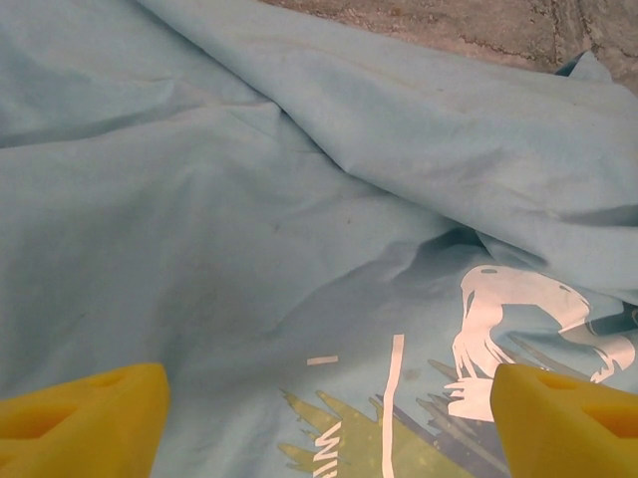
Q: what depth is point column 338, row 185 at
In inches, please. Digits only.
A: 7.9
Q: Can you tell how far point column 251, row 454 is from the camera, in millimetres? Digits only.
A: 152
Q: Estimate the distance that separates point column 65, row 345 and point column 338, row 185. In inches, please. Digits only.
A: 5.5
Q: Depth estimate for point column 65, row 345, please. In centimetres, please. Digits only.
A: 15.3
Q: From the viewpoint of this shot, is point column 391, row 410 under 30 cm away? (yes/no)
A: Yes.
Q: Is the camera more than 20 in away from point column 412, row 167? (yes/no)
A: No.
